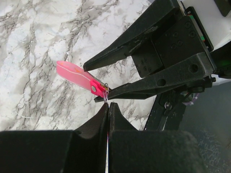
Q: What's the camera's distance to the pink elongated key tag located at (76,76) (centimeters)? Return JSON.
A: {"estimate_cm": 17.6}
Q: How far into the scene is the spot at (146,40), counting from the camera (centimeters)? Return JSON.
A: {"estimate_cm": 17.5}
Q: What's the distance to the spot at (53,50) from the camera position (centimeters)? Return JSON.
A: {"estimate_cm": 38.1}
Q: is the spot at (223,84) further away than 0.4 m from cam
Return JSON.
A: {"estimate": true}
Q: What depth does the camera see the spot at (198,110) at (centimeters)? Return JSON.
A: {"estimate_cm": 54.3}
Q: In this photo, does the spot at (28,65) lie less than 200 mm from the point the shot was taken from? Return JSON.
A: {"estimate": false}
